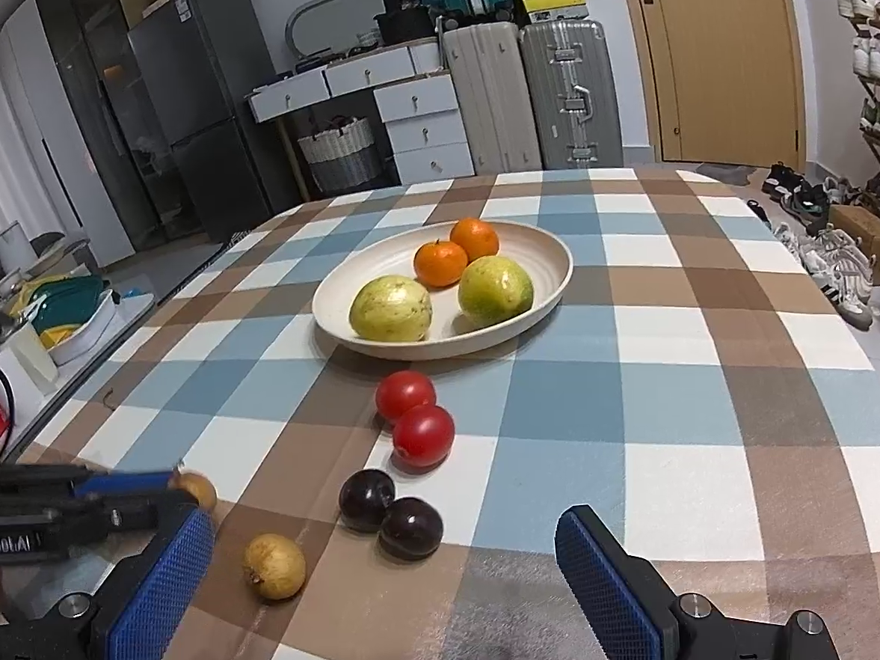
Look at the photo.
- If someone looks at a mirrored copy of this photo, which side, left or right, should they search for the fridge at (203,57)?
- Right
- Is the list [the red tomato at (423,435), the small brown fruit at (274,560)] already sorted by image x from smallest to largest, with x growing rightward?
- No
